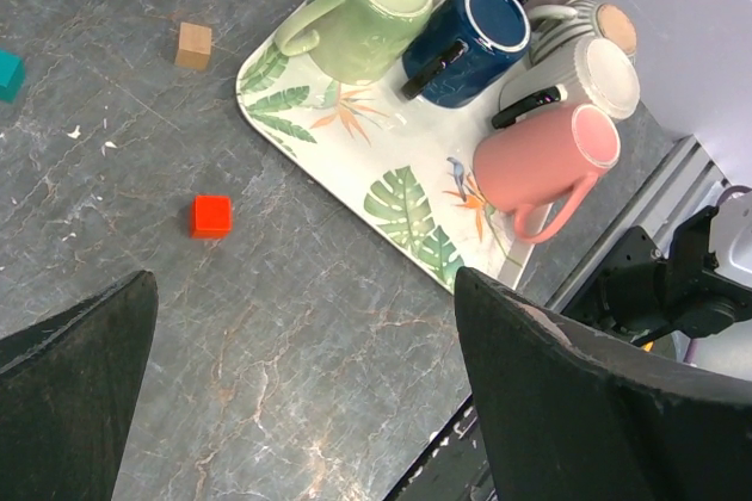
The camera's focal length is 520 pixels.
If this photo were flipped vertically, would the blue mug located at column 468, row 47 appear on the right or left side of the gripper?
right

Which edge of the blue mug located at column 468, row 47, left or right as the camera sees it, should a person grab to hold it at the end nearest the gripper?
left

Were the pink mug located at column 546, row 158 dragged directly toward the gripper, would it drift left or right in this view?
left

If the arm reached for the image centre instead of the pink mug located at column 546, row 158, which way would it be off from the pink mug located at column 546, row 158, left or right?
left

